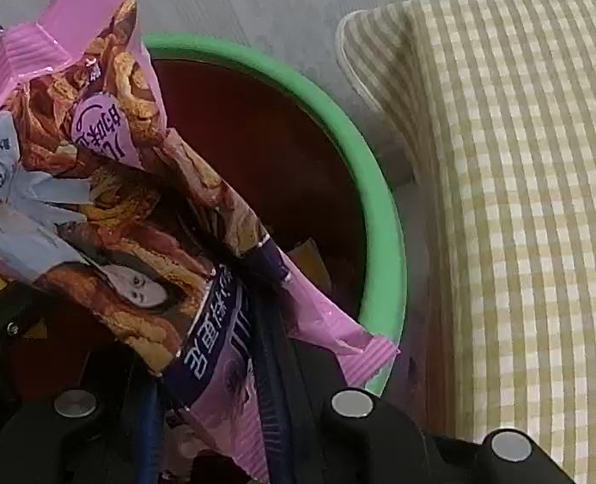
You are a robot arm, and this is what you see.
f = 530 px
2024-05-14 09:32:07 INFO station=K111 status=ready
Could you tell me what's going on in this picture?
A dark gripper is holding a colourful snack packet over a round bin, next to something covered in checked fabric.

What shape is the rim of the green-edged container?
The rim is round.

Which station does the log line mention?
Station K111

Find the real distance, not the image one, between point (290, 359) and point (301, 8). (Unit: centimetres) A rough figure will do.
38 centimetres

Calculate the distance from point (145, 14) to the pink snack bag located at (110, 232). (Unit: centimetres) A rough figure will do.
32 centimetres

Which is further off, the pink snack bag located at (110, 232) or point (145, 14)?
point (145, 14)

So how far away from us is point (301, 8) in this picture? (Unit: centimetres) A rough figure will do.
41 centimetres

